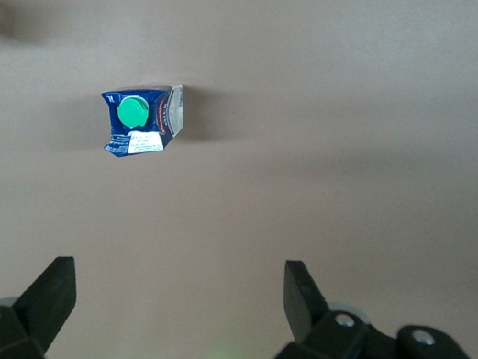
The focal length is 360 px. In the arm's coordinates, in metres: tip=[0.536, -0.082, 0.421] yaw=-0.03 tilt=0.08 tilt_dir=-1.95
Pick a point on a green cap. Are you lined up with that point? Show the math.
Green cap: at (133, 108)
Going straight down, the gripper lands at: (203, 141)
Error right in the picture ~ -0.069 m
Error up in the picture ~ 0.066 m
Picture right, in the arm's axes = (cos(yaw), sin(yaw)) = (cos(-0.03), sin(-0.03)) = (1.000, -0.030)
Picture up, in the arm's axes = (-sin(yaw), cos(yaw)) = (0.030, 1.000)
Move = error right * picture right + error up * picture up = -0.069 * (1.000, -0.030) + 0.066 * (0.030, 1.000) = (-0.067, 0.068) m
Target = tip + move = (0.536, -0.082) + (-0.067, 0.068) = (0.469, -0.014) m
Length of the move = sqrt((-0.067)**2 + 0.068**2) = 0.095 m
Lined up (within 0.02 m)? 0.095 >= 0.02, so no
